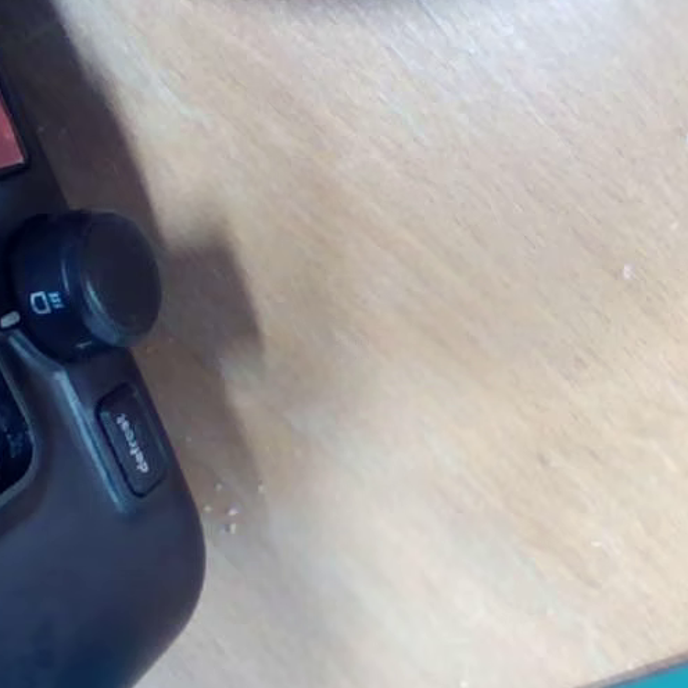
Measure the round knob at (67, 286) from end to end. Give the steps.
Physical size ≈ 3.6 cm
Edge pixels: (18, 295), (159, 270)
Size in the image = √((159 - 18)² + (295 - 270)²) = 143 px
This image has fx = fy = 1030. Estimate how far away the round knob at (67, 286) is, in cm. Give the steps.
Distance from the camera = focal length × physical size / size in the image = 1030 × 3.6 / 143 = 25.9 cm
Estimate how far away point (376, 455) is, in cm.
31.9
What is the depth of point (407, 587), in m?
0.338
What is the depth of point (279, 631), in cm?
37.4
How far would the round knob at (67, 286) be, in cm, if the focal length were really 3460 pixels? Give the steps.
Distance from the camera = focal length × physical size / size in the image = 3460 × 3.6 / 143 = 87.1 cm
